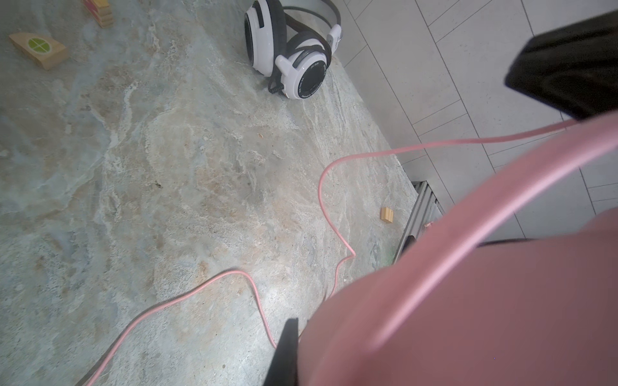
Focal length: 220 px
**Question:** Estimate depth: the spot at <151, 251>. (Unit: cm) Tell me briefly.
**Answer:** In camera coordinates, the spot at <151, 251> has a depth of 26.3cm.

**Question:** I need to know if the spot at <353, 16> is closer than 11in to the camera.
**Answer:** Nope.

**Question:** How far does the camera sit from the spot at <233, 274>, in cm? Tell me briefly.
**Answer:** The camera is separated from the spot at <233, 274> by 31.2cm.

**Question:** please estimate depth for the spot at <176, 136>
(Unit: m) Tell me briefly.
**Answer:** The distance from the camera to the spot at <176, 136> is 0.302m.

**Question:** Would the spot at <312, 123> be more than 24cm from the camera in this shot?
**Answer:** Yep.

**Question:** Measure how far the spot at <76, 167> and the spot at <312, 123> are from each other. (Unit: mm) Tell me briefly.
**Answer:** distance from the spot at <76, 167> to the spot at <312, 123> is roughly 374mm

